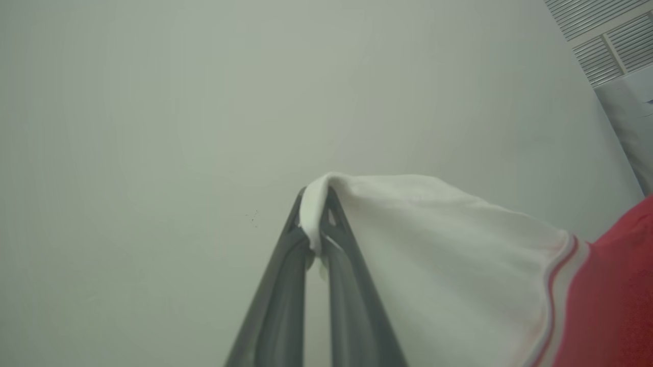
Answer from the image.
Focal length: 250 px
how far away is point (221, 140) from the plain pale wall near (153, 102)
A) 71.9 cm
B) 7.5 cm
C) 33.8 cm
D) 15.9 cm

D

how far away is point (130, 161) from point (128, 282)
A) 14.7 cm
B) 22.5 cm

B

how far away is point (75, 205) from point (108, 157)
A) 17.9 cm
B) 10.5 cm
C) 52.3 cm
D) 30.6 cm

B

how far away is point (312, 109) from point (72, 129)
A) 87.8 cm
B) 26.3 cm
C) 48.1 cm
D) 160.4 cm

C

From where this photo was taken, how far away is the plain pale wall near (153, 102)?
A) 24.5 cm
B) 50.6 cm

B

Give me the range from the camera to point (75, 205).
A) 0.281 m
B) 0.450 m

B

